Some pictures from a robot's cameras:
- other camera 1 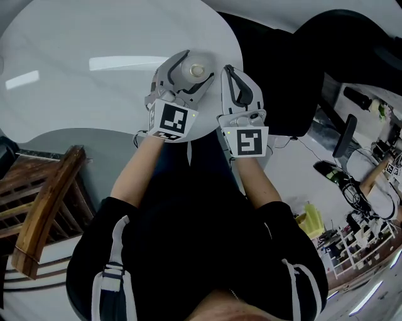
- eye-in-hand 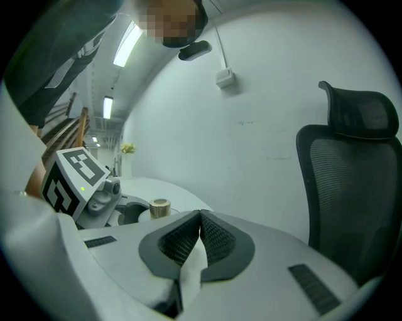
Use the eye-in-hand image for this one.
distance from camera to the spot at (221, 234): 3 inches
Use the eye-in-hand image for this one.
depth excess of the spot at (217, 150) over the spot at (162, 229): 15 inches
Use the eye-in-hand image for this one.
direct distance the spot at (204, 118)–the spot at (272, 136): 13 inches
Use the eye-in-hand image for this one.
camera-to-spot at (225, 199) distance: 16 inches
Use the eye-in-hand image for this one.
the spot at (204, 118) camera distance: 19 inches
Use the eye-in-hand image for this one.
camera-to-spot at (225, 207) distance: 16 inches
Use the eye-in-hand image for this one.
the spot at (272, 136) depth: 11 inches
